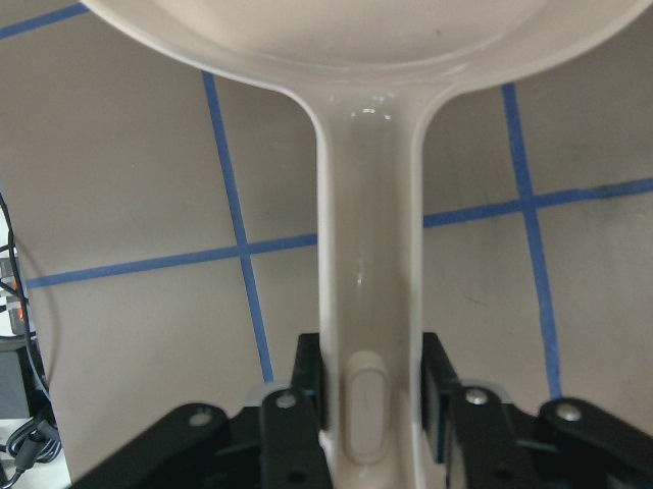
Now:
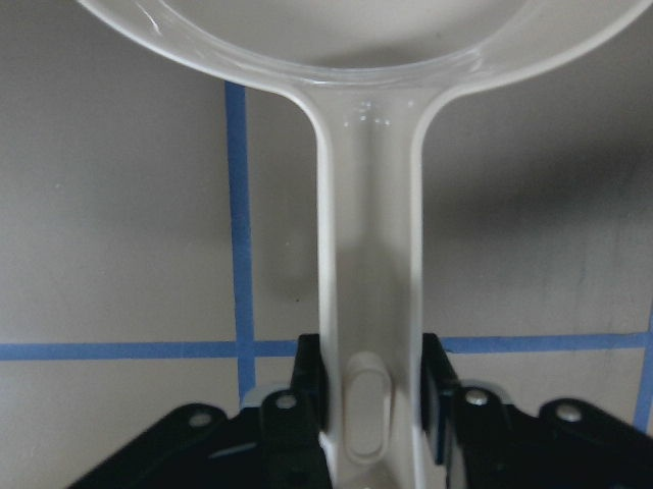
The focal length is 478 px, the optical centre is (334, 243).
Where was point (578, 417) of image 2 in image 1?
on the gripper
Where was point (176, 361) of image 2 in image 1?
[204, 264]
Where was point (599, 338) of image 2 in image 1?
[482, 210]
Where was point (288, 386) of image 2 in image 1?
on the gripper
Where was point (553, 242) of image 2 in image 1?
[426, 145]
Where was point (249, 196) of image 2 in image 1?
[230, 152]
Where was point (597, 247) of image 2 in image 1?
[459, 142]
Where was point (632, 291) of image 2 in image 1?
[496, 170]
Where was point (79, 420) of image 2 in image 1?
[156, 310]
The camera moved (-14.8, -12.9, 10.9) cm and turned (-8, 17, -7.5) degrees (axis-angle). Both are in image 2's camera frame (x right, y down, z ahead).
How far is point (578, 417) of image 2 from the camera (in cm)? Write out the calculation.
Same point in image 1: it moves with the camera, so can't triangulate
Depth by eye ≈ 10.1 cm
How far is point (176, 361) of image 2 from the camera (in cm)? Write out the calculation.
Same point in image 1: (204, 264)
Lens distortion: small
With the camera's turn undone = (204, 264) rotated by (8, -17, 7.5) degrees = (34, 165)
Disparity in y = 165 - 361 = -196 px
Pixels from centre = 165 - 243 = -78 px
Depth = (focal length · move down - pixels from centre · move ahead) / disparity = (478 · (-12.9) - (-78) · 10.9) / (-196) = (-6166.2 - (-850.2)) / (-196) = -5316 / (-196) = 27.1 cm
